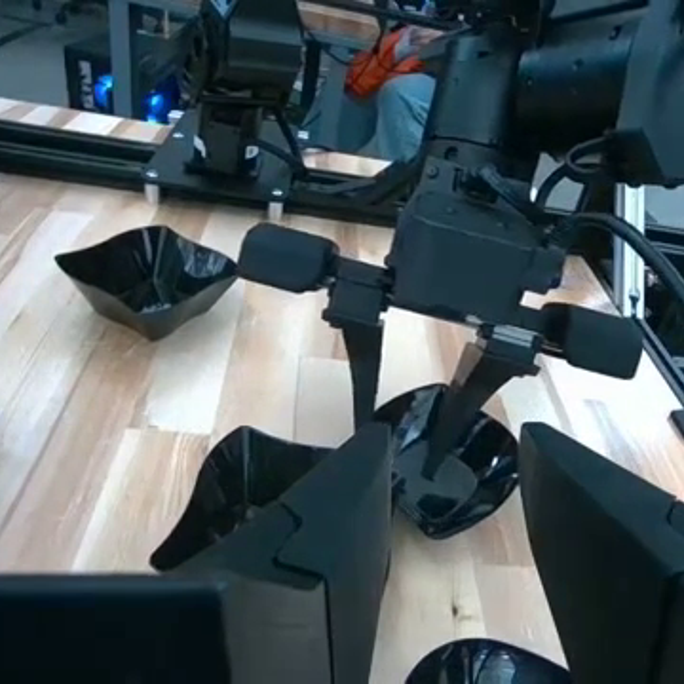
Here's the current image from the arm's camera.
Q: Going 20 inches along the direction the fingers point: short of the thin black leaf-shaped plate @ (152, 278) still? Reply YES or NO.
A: NO.
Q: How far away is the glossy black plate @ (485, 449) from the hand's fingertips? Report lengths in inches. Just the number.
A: 7.9
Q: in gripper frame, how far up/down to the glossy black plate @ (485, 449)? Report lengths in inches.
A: 3.8 down
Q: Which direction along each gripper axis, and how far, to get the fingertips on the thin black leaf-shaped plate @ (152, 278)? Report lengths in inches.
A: 7.1 to the left, 1.7 down, 12.2 forward
